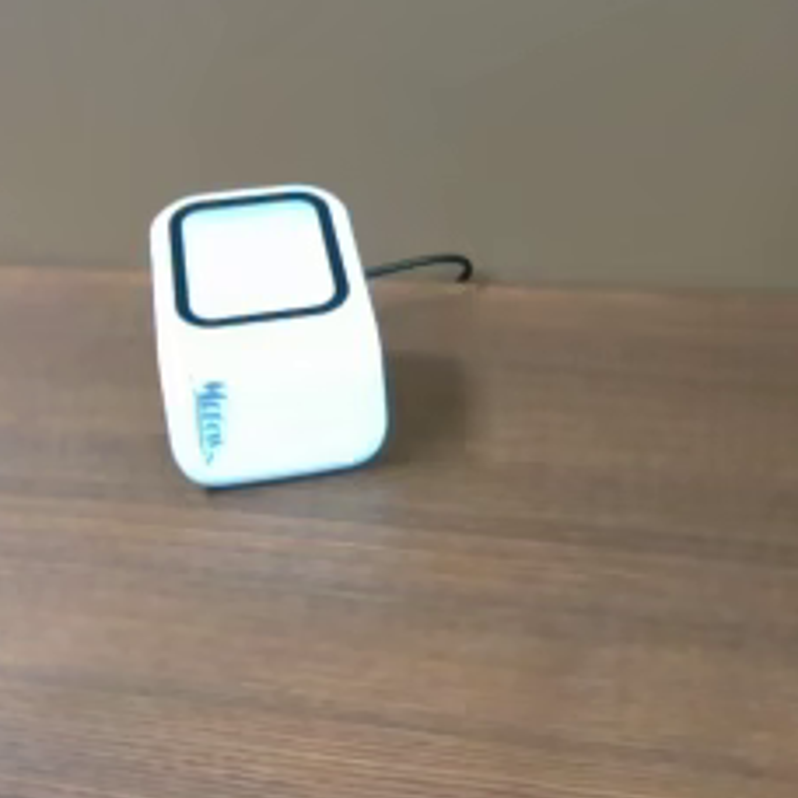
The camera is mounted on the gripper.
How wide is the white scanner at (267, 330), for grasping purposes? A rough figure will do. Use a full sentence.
The white scanner at (267, 330) is roughly 9 cm across.
